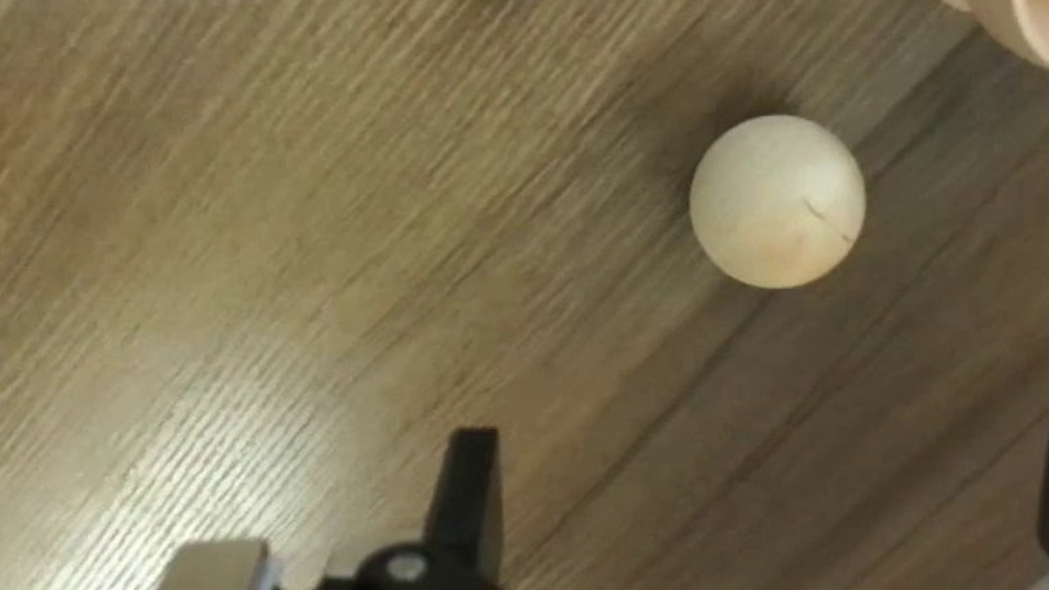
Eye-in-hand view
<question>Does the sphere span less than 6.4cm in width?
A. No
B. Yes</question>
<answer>B</answer>
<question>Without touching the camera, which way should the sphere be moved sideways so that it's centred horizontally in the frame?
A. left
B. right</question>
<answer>A</answer>
